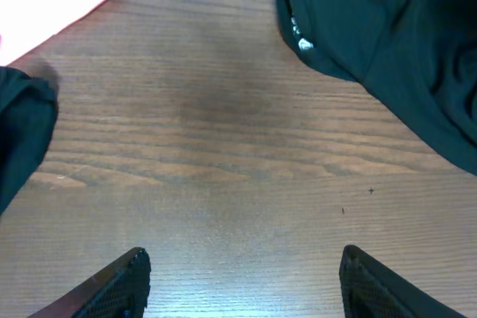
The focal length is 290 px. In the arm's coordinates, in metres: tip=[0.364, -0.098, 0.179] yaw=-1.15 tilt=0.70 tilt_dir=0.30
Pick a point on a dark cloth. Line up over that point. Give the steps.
Dark cloth: at (427, 51)
Spot straight below the gripper: (217, 239)
Gap right in the image ≈ 0.216 m
Gap up in the image ≈ 0.193 m
Image right, in the arm's axes = (cos(yaw), sin(yaw)) = (cos(-1.15), sin(-1.15)) = (0.408, -0.913)
Image up, in the arm's axes = (-sin(yaw), cos(yaw)) = (0.913, 0.408)
Move = gap right × image right + gap up × image up = 0.216 × (0.408, -0.913) + 0.193 × (0.913, 0.408) = (0.264, -0.118) m
New position = tip + move = (0.364, -0.098) + (0.264, -0.118) = (0.628, -0.216) m
Distance to move = √(0.264² + (-0.118)²) = 0.289 m
Lined up to begin with (within 0.02 m)? 0.289 ≥ 0.02, so no
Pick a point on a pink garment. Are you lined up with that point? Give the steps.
Pink garment: at (2, 26)
Spot straight below the gripper: (217, 239)
Gap right in the image ≈ -0.229 m
Gap up in the image ≈ 0.211 m
Image right, in the arm's axes = (cos(yaw), sin(yaw)) = (cos(-1.15), sin(-1.15)) = (0.408, -0.913)
Image up, in the arm's axes = (-sin(yaw), cos(yaw)) = (0.913, 0.408)
Move = gap right × image right + gap up × image up = -0.229 × (0.408, -0.913) + 0.211 × (0.913, 0.408) = (0.099, 0.295) m
New position = tip + move = (0.364, -0.098) + (0.099, 0.295) = (0.463, 0.197) m
Distance to move = √(0.099² + 0.295²) = 0.311 m
Lined up (within 0.02 m)? 0.311 ≥ 0.02, so no
